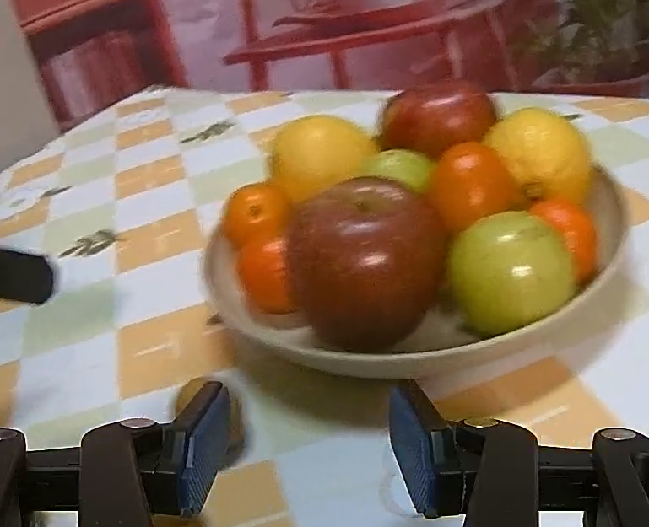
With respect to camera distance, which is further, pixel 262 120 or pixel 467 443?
pixel 262 120

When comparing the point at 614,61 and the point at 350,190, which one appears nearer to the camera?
the point at 350,190

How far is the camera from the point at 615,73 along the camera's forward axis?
3.452ft

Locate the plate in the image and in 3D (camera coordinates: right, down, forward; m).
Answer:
(613,198), at (0.129, -0.028, 0.258)

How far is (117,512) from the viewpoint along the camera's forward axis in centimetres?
7.1

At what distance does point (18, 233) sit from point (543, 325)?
1.233 feet

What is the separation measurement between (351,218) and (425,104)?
10.9cm

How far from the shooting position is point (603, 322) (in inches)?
9.15

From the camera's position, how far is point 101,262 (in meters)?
0.363

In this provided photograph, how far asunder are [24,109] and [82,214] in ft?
2.810

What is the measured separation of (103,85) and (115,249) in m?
0.583

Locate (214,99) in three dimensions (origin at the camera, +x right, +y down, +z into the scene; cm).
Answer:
(-10.7, -16.0, 59.8)

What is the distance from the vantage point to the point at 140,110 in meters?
0.629

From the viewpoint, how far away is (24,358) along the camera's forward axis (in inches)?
11.60

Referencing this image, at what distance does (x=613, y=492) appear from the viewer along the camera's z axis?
7.3cm

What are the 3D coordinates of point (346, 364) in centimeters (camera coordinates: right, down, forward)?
(0.7, 3.4, 21.3)

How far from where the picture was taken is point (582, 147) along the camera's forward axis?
25.9 centimetres

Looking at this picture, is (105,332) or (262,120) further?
(262,120)
